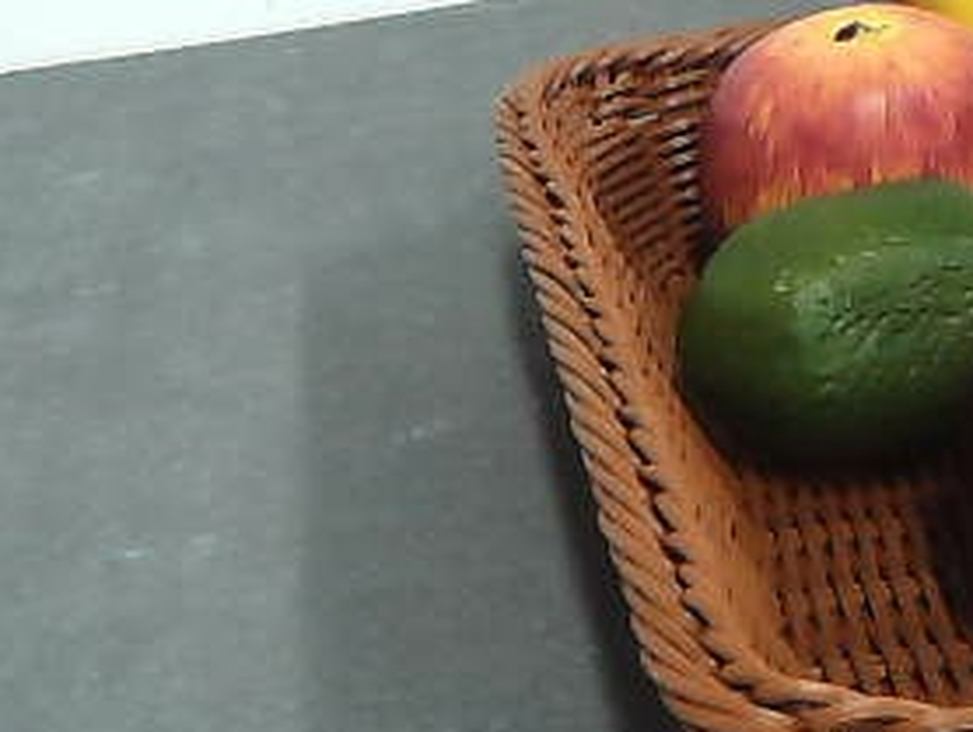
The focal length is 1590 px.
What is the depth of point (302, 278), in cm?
49.0
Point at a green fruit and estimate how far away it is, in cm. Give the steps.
Pixel: (845, 313)
Opposite edges: (743, 447), (961, 186)
Size in the image = sqrt((961 - 743)^2 + (447 - 186)^2) = 340 px
Actual size ≈ 6.9 cm
Depth = focal length * actual size / size in the image = 1590 * 6.9 / 340 = 32.3 cm
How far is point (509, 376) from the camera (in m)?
0.420
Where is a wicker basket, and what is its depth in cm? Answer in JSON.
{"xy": [820, 646], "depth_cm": 29.5}
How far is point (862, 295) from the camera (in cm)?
31.2
